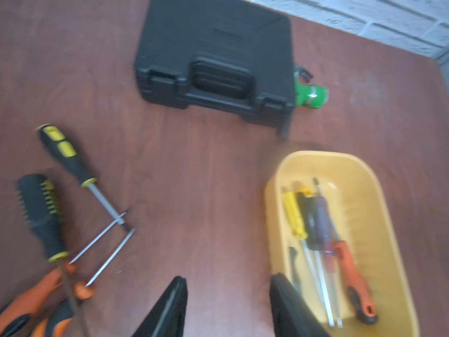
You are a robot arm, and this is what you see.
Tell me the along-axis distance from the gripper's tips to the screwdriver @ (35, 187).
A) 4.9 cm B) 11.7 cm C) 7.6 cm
B) 11.7 cm
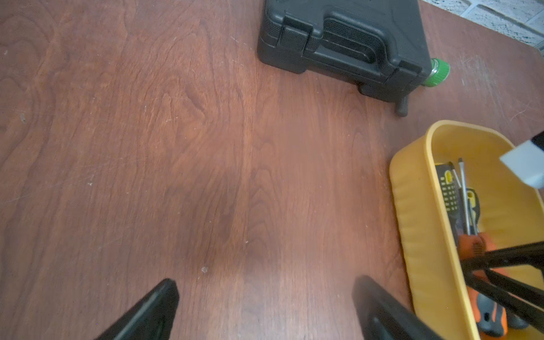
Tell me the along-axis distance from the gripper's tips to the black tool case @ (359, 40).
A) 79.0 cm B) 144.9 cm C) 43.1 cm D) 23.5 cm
D) 23.5 cm
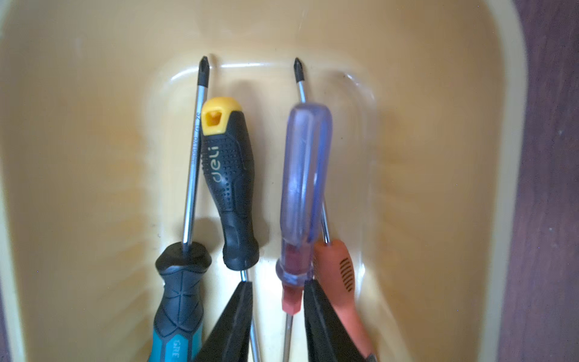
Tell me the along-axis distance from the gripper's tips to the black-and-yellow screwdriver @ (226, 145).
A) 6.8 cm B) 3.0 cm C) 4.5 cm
B) 3.0 cm
